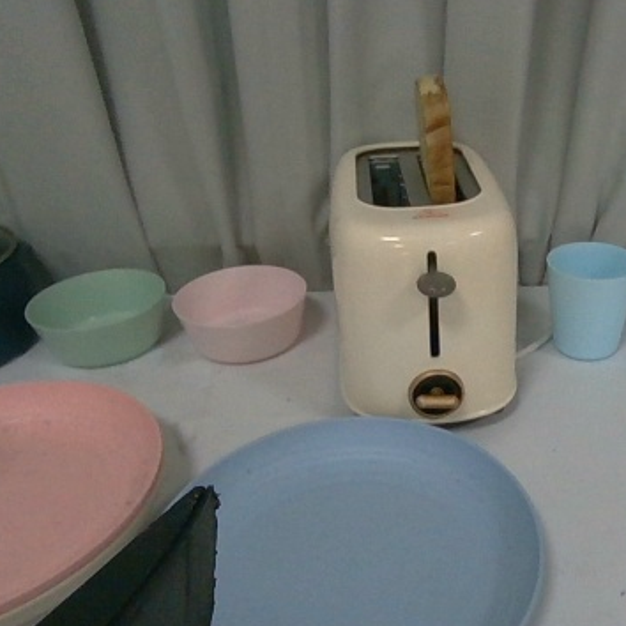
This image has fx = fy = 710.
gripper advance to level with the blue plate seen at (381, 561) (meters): 0.223
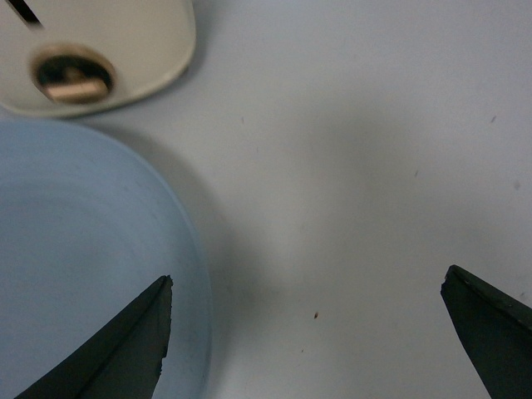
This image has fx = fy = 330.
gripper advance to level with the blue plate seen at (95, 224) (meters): 0.092
